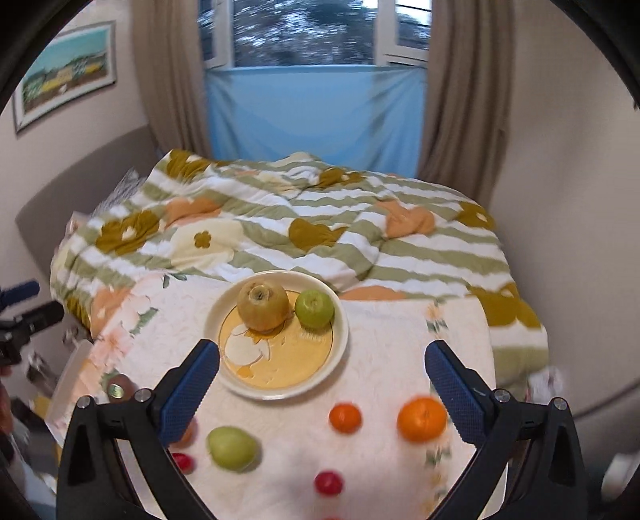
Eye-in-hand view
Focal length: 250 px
### Would choosing the green apple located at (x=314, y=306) be an error if the request was for whichever of the green apple and the small orange located at (x=423, y=416) is further left in the image?
no

### If the image were mirrored left-to-right, which side would the small orange located at (x=423, y=416) be on relative to the green apple, right or left?
left

### Suppose a lens blur is added that grows stronger with distance from the camera. Which of the small orange located at (x=423, y=416) or the green apple would be more blurred?
the green apple

